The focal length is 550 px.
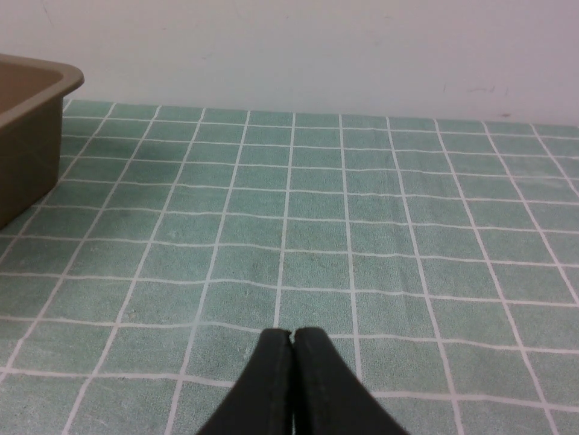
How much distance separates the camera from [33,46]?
21.96 inches

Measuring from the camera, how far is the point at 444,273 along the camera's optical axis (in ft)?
1.238

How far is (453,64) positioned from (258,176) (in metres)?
0.233

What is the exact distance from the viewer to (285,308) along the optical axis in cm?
34.3

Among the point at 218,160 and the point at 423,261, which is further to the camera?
the point at 218,160

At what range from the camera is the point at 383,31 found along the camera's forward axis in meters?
0.534

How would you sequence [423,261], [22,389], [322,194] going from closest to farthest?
[22,389], [423,261], [322,194]

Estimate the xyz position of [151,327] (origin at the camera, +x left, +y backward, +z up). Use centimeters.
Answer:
(8.3, -32.7, -6.6)

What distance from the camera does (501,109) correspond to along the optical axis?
0.577 meters

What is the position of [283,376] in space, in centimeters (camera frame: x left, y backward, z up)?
(0.1, -9.2, -2.7)

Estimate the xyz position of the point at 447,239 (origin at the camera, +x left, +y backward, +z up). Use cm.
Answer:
(-11.7, -41.0, -1.6)

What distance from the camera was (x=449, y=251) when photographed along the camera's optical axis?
0.399 m

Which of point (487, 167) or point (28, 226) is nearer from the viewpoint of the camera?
point (28, 226)

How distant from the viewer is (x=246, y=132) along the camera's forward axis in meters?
0.549

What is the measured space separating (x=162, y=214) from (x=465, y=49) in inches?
13.20

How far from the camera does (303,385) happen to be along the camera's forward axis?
9.6cm

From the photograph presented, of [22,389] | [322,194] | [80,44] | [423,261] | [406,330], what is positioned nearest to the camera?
[22,389]

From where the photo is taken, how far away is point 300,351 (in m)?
0.102

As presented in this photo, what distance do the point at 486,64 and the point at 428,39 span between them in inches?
2.56

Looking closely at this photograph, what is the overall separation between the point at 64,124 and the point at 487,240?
41.3 cm

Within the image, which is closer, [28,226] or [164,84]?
[28,226]

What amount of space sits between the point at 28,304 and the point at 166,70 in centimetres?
30.8

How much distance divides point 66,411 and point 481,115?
48.5 cm
